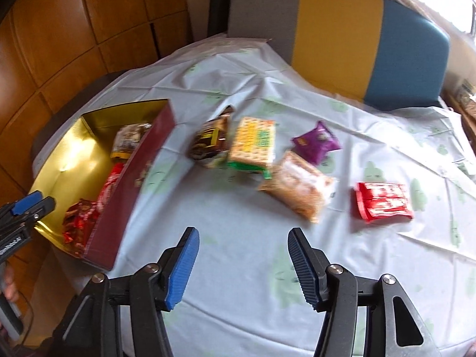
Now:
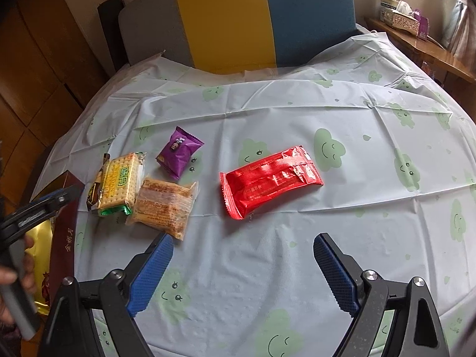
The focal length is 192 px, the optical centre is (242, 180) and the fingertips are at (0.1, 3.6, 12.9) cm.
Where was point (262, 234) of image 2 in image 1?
[376, 241]
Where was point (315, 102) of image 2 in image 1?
[413, 155]
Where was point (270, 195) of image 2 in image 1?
[387, 213]
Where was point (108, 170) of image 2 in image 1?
[238, 124]
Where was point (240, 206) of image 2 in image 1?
[367, 213]
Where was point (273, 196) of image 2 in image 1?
[389, 214]
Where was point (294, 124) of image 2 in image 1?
[400, 166]
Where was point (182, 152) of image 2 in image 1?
[326, 146]
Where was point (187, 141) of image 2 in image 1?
[331, 139]
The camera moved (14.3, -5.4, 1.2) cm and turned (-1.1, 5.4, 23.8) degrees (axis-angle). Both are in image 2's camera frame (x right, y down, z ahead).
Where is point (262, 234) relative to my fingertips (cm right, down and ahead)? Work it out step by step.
Same point in image 1: (376, 241)
Lens distortion: too large to triangulate
Depth ≈ 19.4 cm
Right of the camera ≈ 2.1 cm
Down from the camera ≈ 5.6 cm
From the fingertips = (right, down, depth) − fingertips = (2.1, 5.6, 19.4) − (0.1, 3.6, 12.9) = (2.0, 2.0, 6.5) cm
Between the fingers? no
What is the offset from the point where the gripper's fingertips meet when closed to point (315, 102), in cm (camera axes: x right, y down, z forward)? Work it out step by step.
Same point in image 1: (413, 155)
Lens distortion: too large to triangulate
Depth ≈ 27.8 cm
Right of the camera ≈ 11.8 cm
Down from the camera ≈ -12.7 cm
From the fingertips = (right, down, depth) − fingertips = (11.8, -12.7, 27.8) − (0.1, 3.6, 12.9) = (11.7, -16.3, 14.9) cm
Between the fingers? no
